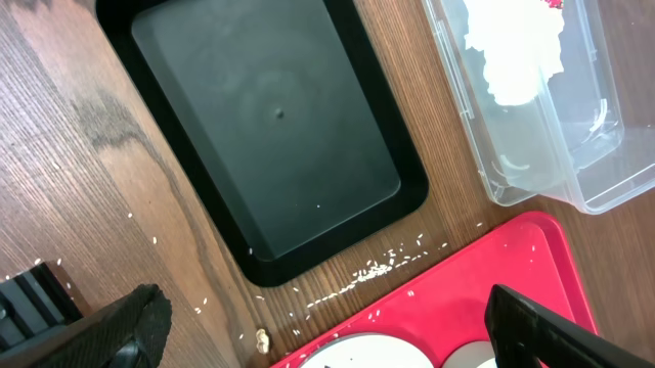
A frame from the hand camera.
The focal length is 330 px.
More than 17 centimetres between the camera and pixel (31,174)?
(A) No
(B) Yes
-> (B) Yes
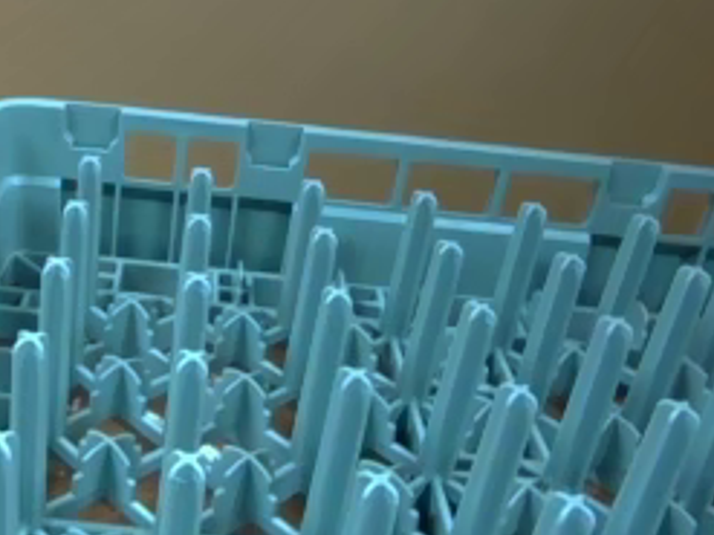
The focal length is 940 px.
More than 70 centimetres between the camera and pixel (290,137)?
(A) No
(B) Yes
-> (A) No
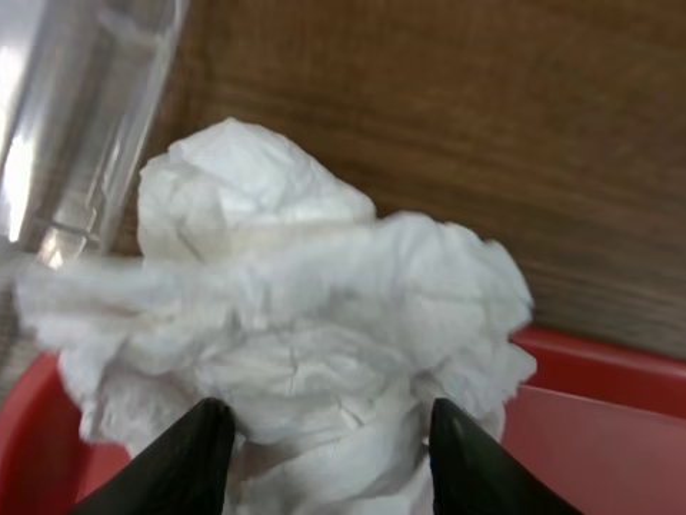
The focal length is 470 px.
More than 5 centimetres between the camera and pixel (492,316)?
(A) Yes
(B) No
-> (A) Yes
